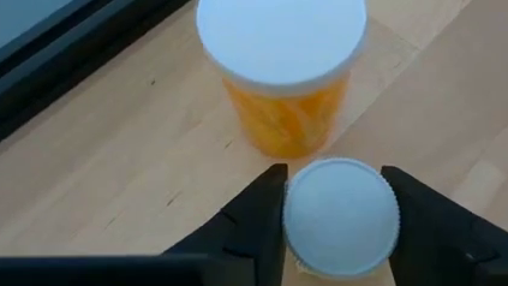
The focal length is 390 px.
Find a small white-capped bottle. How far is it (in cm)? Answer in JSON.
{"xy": [341, 218], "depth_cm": 8.5}
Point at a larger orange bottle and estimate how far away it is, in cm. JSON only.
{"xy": [281, 31], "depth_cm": 10.1}
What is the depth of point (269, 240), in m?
0.065
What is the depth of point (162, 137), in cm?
15.9
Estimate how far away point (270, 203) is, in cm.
8.0
